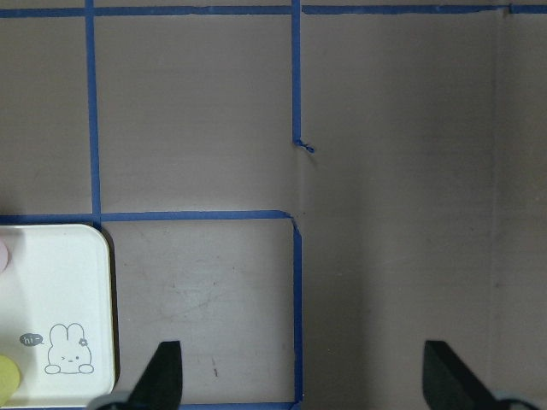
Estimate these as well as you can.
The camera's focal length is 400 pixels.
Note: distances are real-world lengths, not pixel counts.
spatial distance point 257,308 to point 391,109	0.289 m
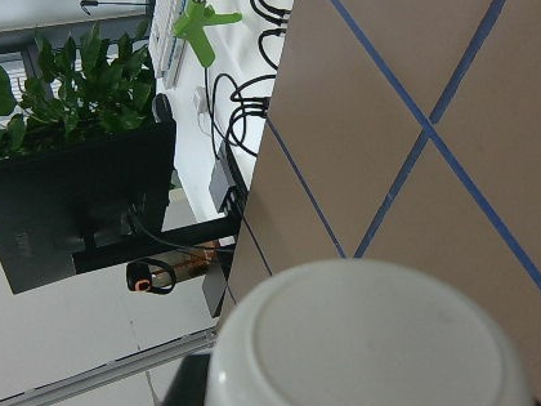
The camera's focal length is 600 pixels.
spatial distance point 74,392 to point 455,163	1.021 m
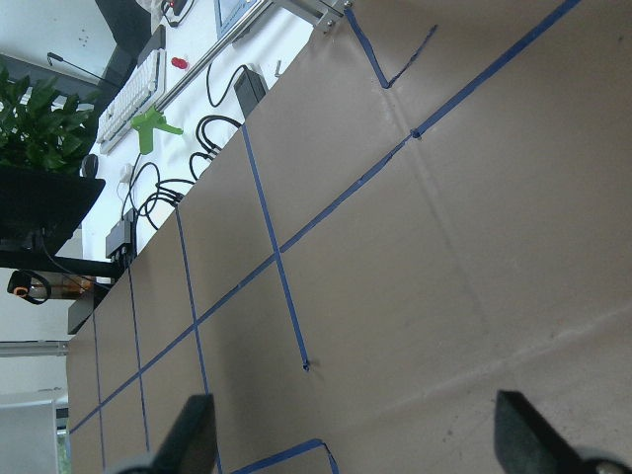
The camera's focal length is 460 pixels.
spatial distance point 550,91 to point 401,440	0.345 m
